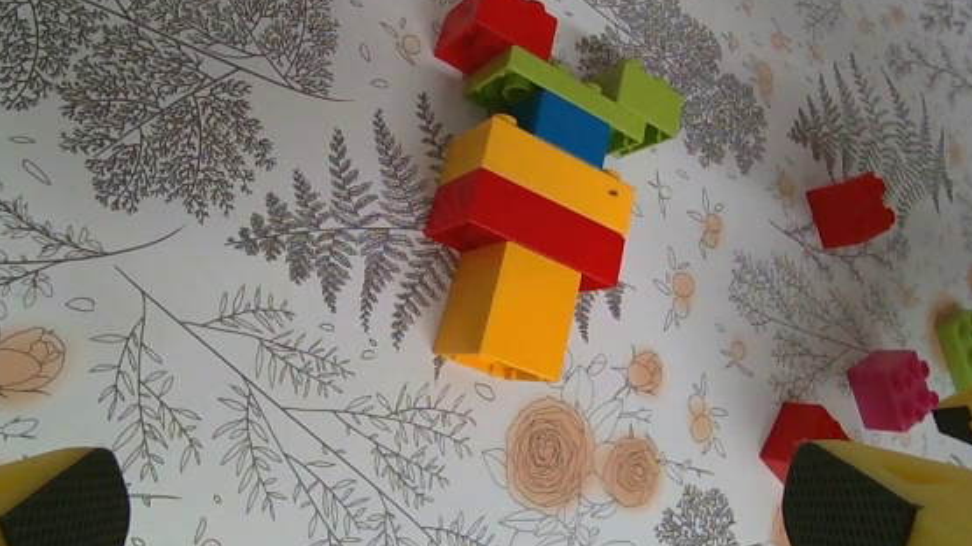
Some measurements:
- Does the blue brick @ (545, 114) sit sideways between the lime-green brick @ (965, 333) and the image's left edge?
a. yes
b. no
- a.
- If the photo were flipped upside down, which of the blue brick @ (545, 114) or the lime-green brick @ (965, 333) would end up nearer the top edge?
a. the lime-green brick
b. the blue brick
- a.
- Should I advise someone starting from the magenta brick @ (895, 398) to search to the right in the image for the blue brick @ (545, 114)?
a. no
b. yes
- a.
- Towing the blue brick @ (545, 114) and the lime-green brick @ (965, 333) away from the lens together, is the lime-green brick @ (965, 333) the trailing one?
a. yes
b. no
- b.
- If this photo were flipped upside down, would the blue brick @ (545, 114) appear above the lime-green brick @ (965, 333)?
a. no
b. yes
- a.
